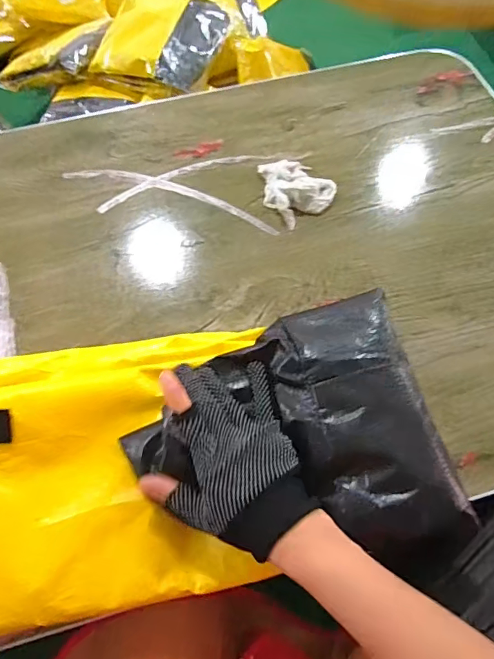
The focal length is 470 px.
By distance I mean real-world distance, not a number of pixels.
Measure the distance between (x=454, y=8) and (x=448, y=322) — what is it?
5.462ft

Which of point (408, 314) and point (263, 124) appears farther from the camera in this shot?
point (263, 124)

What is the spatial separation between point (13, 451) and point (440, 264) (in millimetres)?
485

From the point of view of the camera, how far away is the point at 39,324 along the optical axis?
0.503 meters

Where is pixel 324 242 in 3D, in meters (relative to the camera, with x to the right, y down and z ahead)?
(0.091, -0.102, 0.564)

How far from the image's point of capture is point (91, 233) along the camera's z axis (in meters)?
0.563

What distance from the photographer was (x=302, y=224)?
576 mm

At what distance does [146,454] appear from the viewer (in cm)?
40.7

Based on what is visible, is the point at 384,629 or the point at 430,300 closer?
the point at 384,629

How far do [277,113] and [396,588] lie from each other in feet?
1.881

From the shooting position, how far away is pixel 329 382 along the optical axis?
413mm

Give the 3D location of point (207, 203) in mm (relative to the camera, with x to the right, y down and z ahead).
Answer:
(-49, -156, 585)

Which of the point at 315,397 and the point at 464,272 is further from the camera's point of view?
the point at 464,272

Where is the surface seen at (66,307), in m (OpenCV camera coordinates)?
(-0.199, -0.025, 0.515)

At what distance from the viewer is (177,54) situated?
993 mm

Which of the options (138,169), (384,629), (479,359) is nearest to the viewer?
(384,629)

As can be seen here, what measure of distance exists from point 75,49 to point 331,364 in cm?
103.6

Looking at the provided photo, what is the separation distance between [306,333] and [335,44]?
1.438m

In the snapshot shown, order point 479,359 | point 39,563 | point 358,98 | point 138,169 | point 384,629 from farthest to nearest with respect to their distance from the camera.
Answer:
point 358,98 > point 138,169 > point 479,359 > point 39,563 > point 384,629

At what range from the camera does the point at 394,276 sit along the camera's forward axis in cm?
54.8

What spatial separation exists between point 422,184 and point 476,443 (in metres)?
0.326

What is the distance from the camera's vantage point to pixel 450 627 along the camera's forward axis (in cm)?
32.1

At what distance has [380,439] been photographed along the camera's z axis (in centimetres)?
39.3
